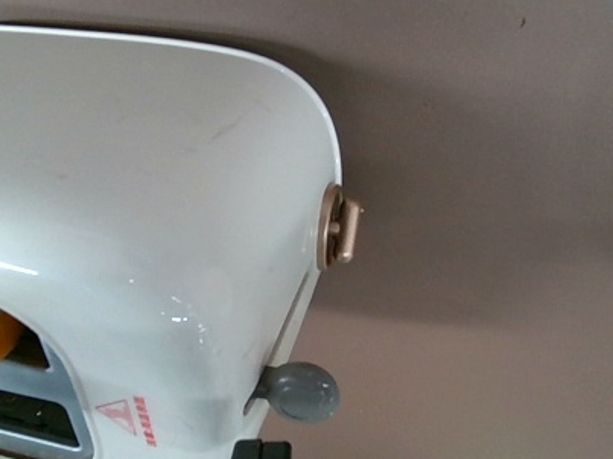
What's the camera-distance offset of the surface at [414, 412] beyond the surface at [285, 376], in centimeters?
20.2 centimetres.
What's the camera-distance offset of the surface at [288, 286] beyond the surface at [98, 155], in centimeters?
2.9 centimetres.
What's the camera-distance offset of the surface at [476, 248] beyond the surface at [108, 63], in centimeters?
6.2 centimetres.
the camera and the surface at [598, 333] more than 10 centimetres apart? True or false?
True.
